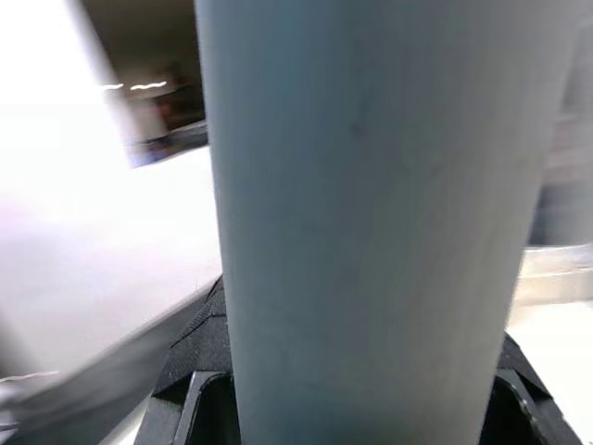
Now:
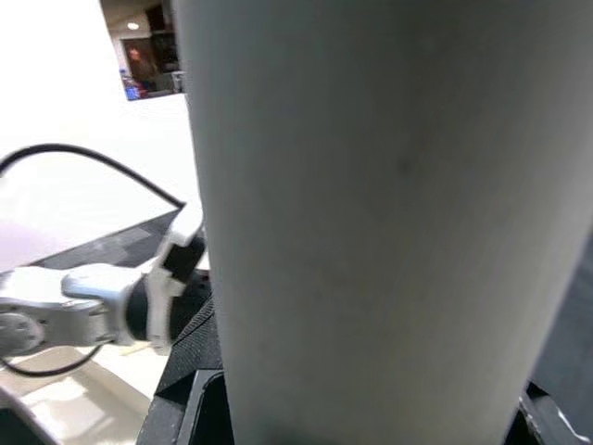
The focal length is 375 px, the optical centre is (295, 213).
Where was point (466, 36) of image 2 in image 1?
out of view
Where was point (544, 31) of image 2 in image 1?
out of view
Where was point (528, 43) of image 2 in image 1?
out of view
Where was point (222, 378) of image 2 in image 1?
on the gripper
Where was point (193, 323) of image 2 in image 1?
on the gripper
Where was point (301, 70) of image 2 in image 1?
out of view
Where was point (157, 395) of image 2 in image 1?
on the gripper
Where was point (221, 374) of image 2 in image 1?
on the gripper
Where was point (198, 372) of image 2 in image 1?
on the gripper
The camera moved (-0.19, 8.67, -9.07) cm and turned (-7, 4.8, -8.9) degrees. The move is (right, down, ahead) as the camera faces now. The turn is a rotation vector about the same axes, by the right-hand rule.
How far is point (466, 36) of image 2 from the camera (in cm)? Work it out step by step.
In image 1: out of view, so can't triangulate
Depth ≈ 3.6 cm
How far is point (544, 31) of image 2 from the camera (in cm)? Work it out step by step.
In image 1: out of view, so can't triangulate
Depth ≈ 3.6 cm
